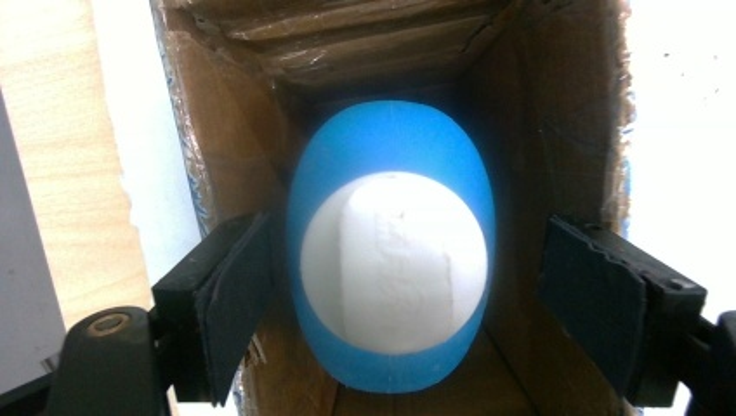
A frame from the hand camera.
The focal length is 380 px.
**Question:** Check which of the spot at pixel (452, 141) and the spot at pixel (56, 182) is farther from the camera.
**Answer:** The spot at pixel (56, 182)

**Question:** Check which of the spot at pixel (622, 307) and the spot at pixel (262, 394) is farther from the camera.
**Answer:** The spot at pixel (262, 394)

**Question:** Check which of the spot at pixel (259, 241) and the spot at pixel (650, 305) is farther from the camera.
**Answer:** The spot at pixel (259, 241)

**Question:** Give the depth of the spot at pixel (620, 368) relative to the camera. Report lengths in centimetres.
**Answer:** 6.8 cm

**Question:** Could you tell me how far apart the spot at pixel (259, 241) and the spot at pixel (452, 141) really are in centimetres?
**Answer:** 4.8 cm

